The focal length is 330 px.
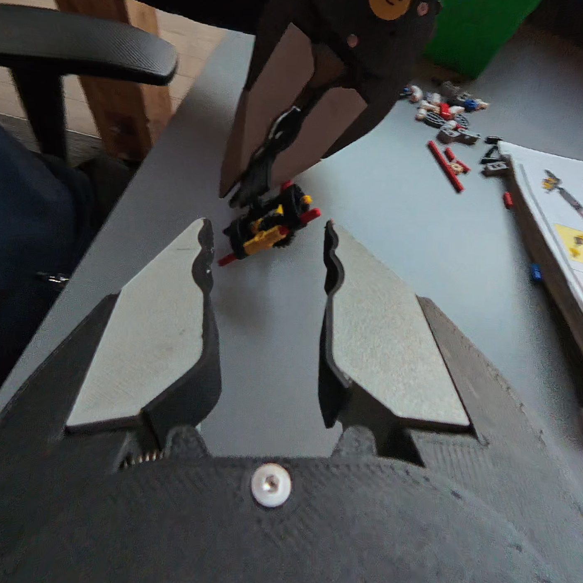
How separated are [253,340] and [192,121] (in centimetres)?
20.9

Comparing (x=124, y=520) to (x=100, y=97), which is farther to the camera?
(x=100, y=97)

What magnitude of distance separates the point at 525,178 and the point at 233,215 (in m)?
0.26

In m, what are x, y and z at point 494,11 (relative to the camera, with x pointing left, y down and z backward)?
(-0.206, -0.289, -0.326)

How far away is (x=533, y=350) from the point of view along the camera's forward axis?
0.802 feet

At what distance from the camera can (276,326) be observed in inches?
8.50

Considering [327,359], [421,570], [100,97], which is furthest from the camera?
[100,97]

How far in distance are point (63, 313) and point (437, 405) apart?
0.21 m

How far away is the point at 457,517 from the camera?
52 mm

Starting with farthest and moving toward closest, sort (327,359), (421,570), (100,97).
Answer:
(100,97)
(327,359)
(421,570)

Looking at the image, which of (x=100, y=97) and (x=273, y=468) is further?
(x=100, y=97)

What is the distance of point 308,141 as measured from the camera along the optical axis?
193 mm

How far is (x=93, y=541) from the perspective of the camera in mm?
46

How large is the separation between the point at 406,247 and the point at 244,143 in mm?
148

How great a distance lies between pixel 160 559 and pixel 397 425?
0.04 metres

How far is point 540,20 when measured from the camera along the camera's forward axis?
48.3 cm

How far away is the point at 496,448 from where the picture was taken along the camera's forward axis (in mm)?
65

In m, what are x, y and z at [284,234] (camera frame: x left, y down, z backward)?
(0.005, -0.032, -0.178)

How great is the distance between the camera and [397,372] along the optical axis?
7.6 cm

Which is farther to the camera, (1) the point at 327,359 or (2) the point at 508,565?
(1) the point at 327,359

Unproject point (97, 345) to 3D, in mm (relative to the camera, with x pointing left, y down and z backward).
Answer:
(45, 12, -76)

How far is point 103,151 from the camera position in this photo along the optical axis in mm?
1099
